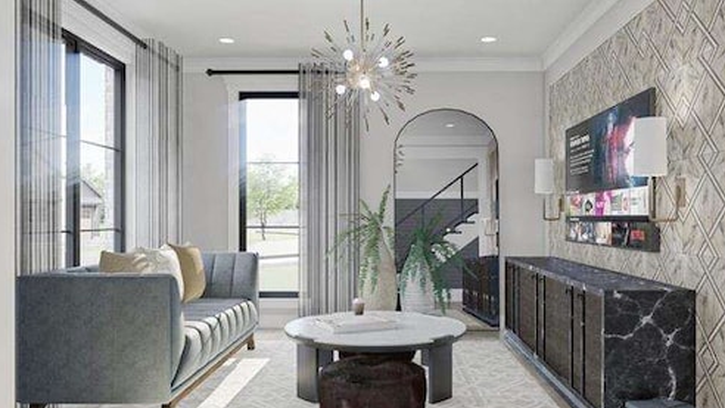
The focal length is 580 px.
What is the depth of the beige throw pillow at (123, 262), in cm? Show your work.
Edge pixels: (98, 261), (148, 263)
Physical span ~ 31.1 cm
Span in pixels = sqrt((148 - 98)**2 + (263 - 261)**2) = 50 px
Depth = focal length * physical span / span in pixels = 580 * 31.1 / 50 = 360.8 cm
